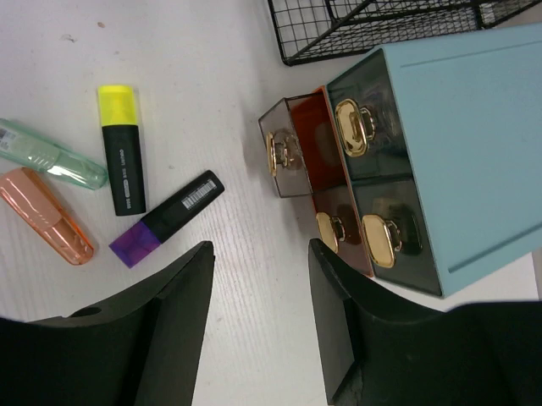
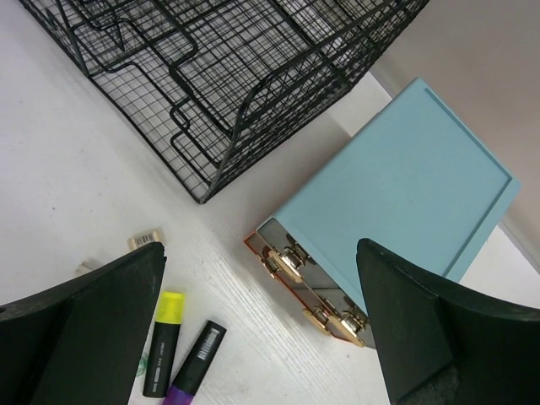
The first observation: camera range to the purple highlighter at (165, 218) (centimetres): 27.6
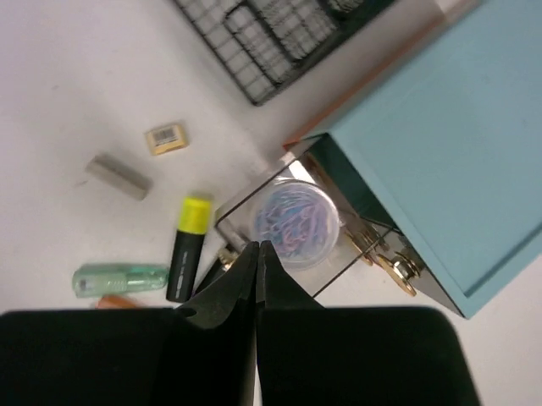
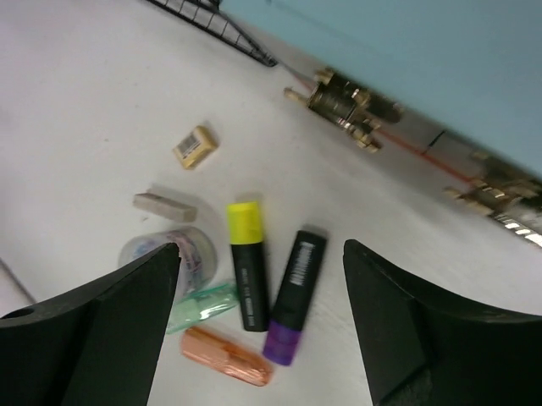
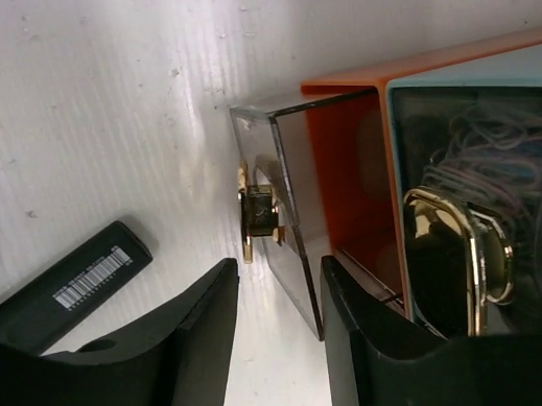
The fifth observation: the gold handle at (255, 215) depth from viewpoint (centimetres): 15.4
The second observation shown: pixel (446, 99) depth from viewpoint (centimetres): 49.2
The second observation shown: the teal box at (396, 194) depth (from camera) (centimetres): 31.1
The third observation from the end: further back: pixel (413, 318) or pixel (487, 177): pixel (487, 177)
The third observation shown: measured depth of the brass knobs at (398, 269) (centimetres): 24.5
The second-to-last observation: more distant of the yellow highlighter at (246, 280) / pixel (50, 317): yellow highlighter at (246, 280)
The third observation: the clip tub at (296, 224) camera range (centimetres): 21.5
